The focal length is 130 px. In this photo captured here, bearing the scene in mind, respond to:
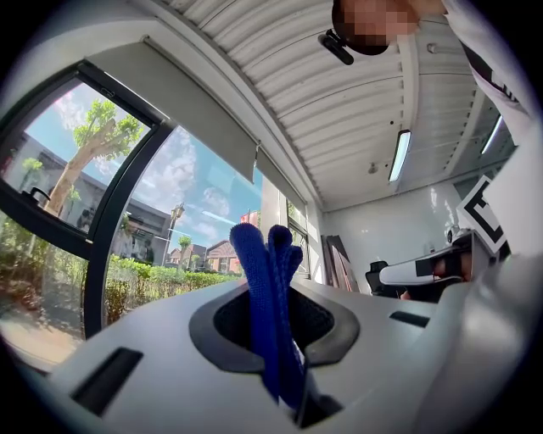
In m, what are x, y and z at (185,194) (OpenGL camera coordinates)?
(-0.574, 0.144, -0.772)

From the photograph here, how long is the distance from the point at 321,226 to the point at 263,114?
2382 millimetres

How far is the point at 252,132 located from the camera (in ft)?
4.481

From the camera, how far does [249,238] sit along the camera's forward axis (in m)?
0.086

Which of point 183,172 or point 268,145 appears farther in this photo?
point 268,145

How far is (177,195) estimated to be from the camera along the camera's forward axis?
721 millimetres

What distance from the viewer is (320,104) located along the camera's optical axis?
1273 millimetres

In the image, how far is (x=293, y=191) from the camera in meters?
2.281

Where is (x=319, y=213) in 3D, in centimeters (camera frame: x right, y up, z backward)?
(119.5, 6.1, -298.2)

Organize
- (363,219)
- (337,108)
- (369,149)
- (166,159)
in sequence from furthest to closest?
1. (363,219)
2. (369,149)
3. (337,108)
4. (166,159)

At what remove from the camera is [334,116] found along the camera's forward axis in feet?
4.562

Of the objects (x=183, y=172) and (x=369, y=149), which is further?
(x=369, y=149)

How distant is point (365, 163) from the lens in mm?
2066

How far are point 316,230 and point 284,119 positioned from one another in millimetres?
2035

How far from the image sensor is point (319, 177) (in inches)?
100.15

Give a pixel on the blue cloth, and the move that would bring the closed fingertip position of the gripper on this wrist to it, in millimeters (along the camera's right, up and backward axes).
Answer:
[265, 280], offset (-11, 13, 36)

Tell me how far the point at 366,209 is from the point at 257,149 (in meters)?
3.161

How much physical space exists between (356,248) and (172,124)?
3.795m
